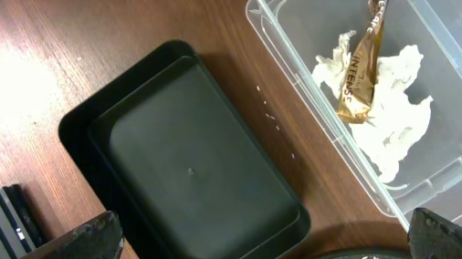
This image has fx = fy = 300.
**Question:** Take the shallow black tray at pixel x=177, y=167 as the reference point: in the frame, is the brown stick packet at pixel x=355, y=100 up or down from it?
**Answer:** up

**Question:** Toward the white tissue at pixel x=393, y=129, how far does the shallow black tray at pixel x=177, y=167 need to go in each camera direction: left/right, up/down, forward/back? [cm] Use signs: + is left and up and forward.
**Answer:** (-25.8, 4.9, -3.0)

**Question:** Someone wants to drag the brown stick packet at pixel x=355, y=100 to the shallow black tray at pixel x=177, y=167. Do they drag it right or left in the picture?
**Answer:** left

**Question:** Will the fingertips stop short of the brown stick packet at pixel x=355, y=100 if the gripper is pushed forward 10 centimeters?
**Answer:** Yes

